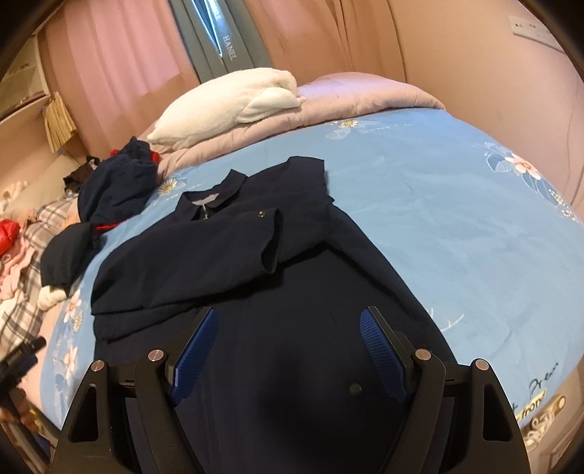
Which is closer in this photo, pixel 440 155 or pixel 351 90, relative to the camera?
pixel 440 155

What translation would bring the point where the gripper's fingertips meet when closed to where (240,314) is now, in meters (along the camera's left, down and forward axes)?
(0.055, 0.032, 0.103)

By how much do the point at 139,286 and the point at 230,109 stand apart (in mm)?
544

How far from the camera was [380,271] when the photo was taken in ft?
0.619

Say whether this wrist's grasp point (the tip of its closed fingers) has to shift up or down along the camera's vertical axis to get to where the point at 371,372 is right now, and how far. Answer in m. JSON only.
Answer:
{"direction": "down", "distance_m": 0.065}

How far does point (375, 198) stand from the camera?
0.306m

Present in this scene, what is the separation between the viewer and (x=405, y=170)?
331mm

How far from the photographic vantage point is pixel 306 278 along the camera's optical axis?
9.46 inches

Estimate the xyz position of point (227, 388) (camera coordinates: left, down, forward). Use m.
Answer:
(0.060, 0.131, 0.179)

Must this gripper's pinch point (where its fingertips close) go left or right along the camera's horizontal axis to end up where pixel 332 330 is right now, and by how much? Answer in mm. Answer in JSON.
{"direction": "right", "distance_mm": 37}

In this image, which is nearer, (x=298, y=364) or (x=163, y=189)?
(x=298, y=364)

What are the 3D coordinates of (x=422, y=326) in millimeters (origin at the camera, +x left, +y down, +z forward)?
(-105, 61, 151)

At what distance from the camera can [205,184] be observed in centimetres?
51.8

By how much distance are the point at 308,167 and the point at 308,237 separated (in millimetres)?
166

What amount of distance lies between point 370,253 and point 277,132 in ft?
1.807

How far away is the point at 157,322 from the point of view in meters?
0.257

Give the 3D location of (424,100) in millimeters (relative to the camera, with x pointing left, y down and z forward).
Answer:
(-432, -489, 514)

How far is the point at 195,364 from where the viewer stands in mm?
79

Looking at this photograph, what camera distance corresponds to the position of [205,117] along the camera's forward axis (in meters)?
0.555

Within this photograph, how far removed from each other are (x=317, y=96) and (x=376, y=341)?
0.788 m

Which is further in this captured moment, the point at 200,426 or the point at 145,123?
the point at 145,123

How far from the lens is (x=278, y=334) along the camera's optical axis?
0.675 ft

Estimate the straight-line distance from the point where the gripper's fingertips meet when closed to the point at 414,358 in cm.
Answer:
7.6

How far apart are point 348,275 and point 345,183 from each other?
18.9 cm

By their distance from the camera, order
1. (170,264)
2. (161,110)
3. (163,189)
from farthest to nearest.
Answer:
1. (161,110)
2. (163,189)
3. (170,264)

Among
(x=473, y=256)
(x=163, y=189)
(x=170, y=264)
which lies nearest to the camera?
(x=473, y=256)

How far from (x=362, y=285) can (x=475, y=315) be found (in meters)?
0.125
